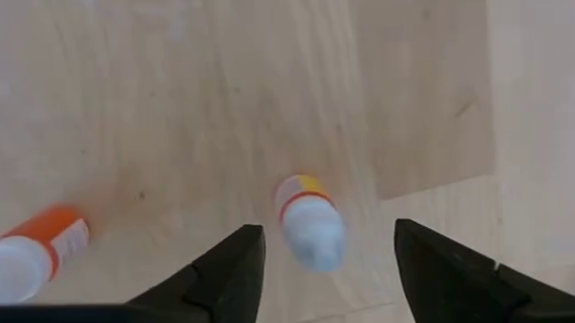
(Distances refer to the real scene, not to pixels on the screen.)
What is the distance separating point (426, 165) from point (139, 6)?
117 mm

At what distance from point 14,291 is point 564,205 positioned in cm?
20.1

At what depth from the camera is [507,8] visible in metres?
0.128

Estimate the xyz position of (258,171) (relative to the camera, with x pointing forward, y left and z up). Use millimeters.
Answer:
(131, 10, -4)

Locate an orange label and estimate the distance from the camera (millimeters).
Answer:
(49, 226), 113 millimeters

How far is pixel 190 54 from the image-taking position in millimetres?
120

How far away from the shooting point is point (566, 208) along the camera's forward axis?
0.151 metres

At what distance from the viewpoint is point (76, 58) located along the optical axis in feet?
0.383

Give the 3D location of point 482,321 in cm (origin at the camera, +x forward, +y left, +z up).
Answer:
(6.2, -3.5, -2.9)

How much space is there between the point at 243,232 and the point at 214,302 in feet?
0.110

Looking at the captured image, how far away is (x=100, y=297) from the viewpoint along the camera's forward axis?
5.28 inches

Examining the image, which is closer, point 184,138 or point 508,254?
point 184,138

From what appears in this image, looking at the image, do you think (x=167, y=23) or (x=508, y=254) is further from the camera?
(x=508, y=254)

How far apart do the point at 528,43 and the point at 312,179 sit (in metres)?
0.096

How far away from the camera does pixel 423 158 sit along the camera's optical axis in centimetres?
13.7

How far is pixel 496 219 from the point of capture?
0.484 feet

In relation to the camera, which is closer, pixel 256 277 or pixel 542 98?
pixel 256 277

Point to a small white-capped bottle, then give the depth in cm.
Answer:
(311, 227), 9.5 cm

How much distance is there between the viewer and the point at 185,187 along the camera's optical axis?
12.8 cm
